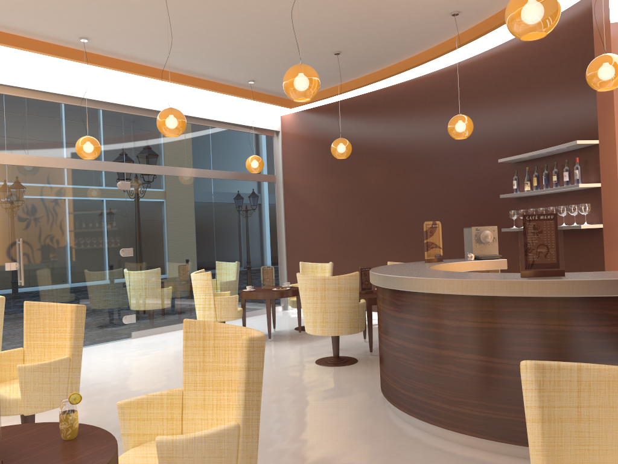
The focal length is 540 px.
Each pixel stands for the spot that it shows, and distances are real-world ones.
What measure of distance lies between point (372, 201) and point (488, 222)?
2.27 m

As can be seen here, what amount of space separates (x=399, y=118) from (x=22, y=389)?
22.0ft

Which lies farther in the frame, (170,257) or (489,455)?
(170,257)

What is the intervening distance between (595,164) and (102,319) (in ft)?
21.7

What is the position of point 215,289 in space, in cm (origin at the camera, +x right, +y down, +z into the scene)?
(-162, 98, 922)

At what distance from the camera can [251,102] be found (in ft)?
31.6

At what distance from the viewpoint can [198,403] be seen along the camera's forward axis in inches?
105

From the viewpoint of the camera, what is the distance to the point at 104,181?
25.6 feet

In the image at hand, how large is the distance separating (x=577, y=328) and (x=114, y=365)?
5.11 m

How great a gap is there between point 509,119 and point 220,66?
164 inches

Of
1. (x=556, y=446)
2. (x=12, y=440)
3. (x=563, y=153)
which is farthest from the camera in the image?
(x=563, y=153)

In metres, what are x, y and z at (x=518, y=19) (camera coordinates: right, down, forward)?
(1.17, -1.19, 3.00)

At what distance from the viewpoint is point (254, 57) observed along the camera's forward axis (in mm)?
7615

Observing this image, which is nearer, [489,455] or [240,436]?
[240,436]

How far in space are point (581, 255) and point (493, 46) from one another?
10.3 ft

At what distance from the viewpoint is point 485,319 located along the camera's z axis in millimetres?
3354

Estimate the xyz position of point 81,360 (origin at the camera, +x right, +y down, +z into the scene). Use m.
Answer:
(-1.61, 0.91, 3.79)

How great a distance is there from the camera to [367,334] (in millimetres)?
7573

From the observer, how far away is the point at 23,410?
11.2 feet

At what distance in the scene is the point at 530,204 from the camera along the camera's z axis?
6.58 metres

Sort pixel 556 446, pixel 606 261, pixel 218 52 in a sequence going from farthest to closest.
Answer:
1. pixel 218 52
2. pixel 606 261
3. pixel 556 446

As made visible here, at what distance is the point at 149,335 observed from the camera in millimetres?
8240

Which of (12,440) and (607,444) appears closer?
(607,444)
